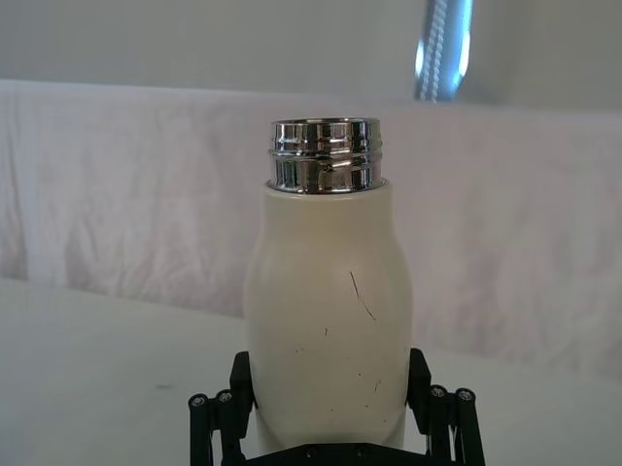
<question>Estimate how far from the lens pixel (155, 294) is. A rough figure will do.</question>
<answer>25 inches</answer>
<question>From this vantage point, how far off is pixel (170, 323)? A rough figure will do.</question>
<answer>20 inches</answer>
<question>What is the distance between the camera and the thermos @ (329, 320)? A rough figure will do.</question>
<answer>5 inches</answer>
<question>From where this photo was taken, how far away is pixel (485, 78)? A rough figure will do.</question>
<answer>28 inches</answer>
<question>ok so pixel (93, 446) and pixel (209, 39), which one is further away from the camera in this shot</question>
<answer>pixel (209, 39)</answer>
